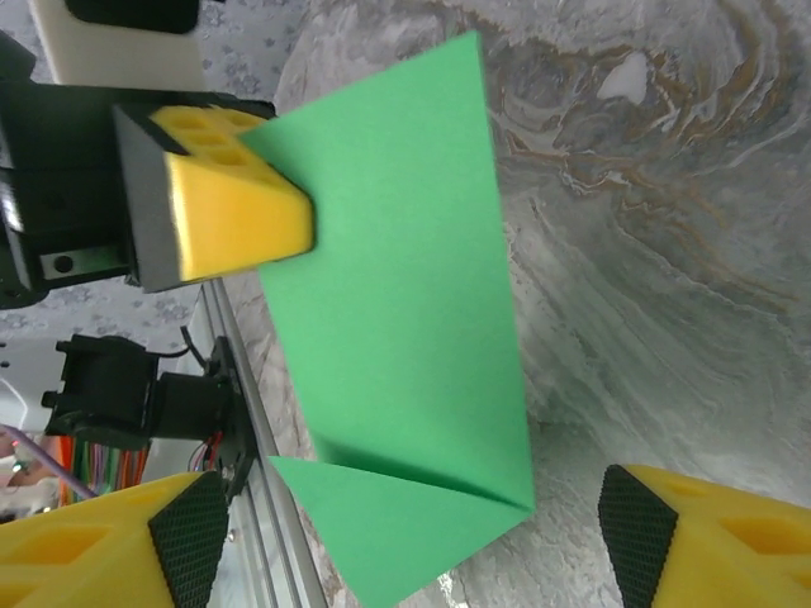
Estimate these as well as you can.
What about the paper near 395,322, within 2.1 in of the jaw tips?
yes
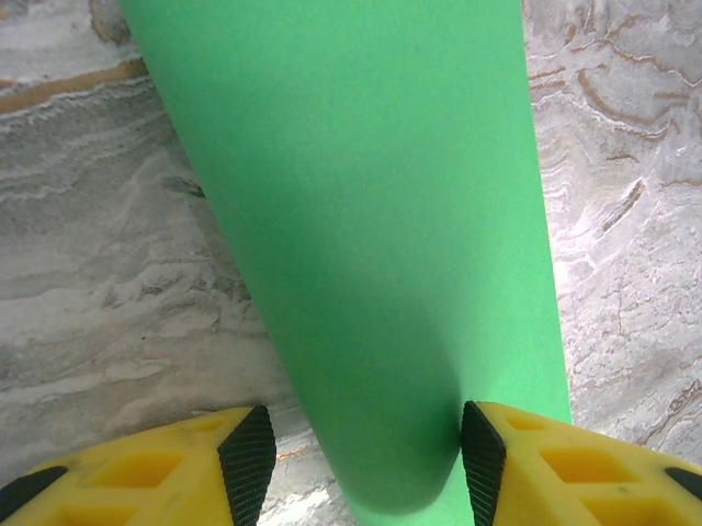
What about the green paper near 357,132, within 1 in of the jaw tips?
no
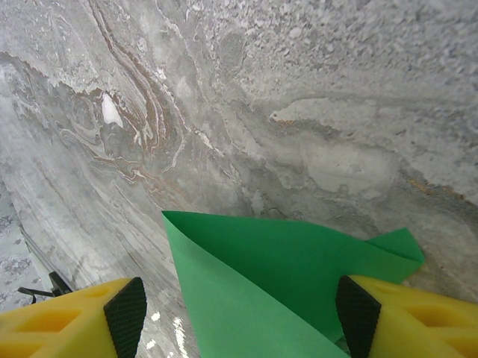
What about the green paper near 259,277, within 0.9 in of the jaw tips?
yes
